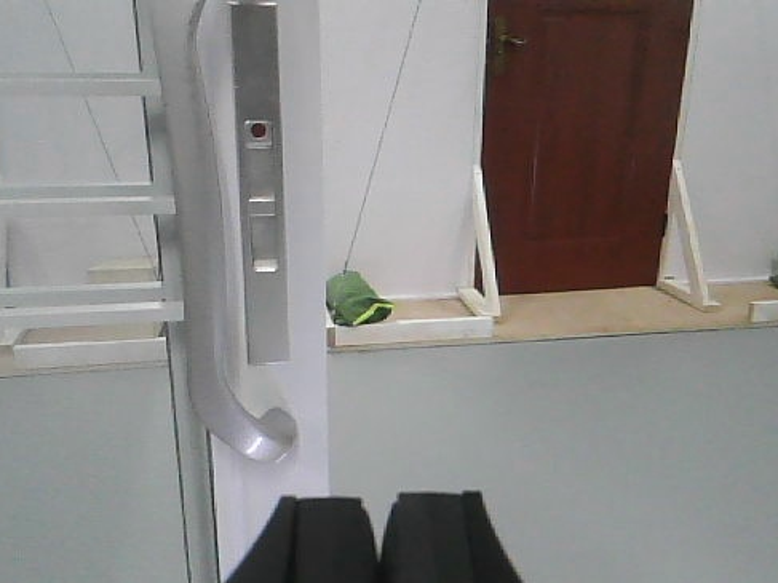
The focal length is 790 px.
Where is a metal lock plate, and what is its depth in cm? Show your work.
Position in the image: (264, 178)
Edge pixels: (239, 184), (281, 182)
Size in pixels = √((281 - 239)² + (184 - 182)²) = 42 px
True size ≈ 2.4 cm
Depth = focal length · true size / size in pixels = 790 · 2.4 / 42 = 45.1 cm
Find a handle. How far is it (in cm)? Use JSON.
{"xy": [213, 305], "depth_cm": 42.5}
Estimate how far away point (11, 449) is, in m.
2.100
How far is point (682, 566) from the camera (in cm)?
163.8
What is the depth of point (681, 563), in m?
1.644
